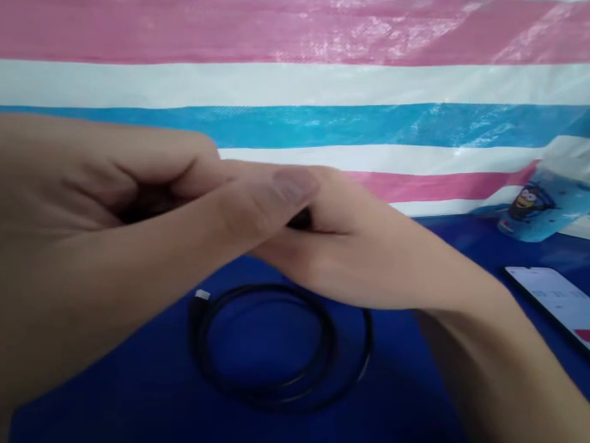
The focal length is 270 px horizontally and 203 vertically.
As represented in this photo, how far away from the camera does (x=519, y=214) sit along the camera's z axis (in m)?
0.45

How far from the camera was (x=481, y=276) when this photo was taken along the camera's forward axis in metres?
0.12

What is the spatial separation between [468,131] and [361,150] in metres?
0.14

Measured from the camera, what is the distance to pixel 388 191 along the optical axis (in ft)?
1.52

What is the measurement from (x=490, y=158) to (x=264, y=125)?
343 millimetres

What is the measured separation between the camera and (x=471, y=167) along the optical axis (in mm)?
431

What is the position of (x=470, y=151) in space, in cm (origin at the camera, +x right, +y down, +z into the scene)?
(25.0, -13.6, 40.3)

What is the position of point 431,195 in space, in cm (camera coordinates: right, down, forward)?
(23.4, -6.1, 48.8)

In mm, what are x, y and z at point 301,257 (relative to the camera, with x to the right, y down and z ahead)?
(2, 15, 87)

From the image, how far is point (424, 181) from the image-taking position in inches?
17.78

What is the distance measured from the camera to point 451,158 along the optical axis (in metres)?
0.41

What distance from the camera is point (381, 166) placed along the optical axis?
432mm

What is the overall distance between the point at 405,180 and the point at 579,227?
11.86 inches

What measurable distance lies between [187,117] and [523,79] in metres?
0.42

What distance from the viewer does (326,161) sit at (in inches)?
16.85

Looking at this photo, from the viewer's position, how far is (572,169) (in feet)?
1.29
